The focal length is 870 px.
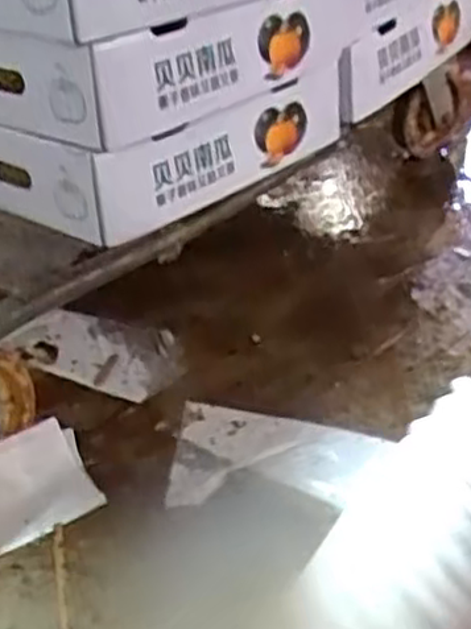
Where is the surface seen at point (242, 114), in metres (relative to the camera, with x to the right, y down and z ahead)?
(0.006, -0.186, 0.838)

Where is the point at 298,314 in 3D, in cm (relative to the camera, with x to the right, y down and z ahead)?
(7.0, 0.1, 96.8)

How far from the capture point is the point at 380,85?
1026 millimetres

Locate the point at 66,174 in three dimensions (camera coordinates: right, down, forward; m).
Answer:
(-0.146, -0.120, 0.774)

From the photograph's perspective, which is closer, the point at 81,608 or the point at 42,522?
the point at 81,608

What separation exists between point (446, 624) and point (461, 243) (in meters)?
0.895

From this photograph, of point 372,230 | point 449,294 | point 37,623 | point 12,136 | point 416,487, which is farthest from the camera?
point 372,230

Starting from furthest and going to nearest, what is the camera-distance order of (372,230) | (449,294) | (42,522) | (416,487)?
(372,230)
(449,294)
(42,522)
(416,487)

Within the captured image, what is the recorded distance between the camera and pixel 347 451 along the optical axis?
77.2 cm

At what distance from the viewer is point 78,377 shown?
900 mm

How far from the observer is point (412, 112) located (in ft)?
3.966

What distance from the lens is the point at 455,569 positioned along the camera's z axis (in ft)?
0.851

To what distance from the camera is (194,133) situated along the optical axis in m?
0.802

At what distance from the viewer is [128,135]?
749mm

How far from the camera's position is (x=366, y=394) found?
0.857 m

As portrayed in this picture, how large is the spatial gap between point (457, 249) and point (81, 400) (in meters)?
0.509

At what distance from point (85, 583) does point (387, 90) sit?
66.8cm

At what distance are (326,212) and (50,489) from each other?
562mm

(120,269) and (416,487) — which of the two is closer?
(416,487)

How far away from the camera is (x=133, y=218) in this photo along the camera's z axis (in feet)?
2.629

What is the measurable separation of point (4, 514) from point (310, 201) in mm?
642

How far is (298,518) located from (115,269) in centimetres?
26.2

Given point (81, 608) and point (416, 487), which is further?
point (81, 608)
